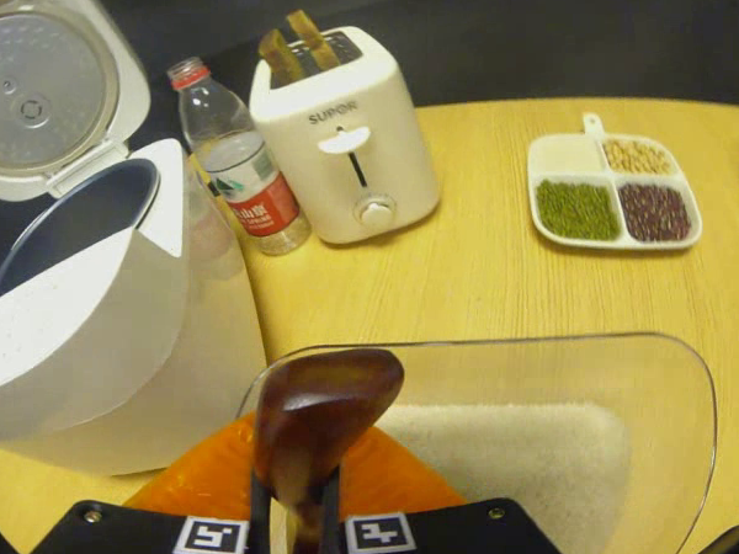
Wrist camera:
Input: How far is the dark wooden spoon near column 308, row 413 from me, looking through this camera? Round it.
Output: 8 cm.
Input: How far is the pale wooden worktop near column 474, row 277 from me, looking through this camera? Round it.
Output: 31 cm.
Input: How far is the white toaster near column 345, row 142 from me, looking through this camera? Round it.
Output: 26 cm.
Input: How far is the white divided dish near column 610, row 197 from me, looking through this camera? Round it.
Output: 30 cm.
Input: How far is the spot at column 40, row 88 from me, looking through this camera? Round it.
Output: 21 cm.
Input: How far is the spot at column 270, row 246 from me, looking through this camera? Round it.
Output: 37 cm.
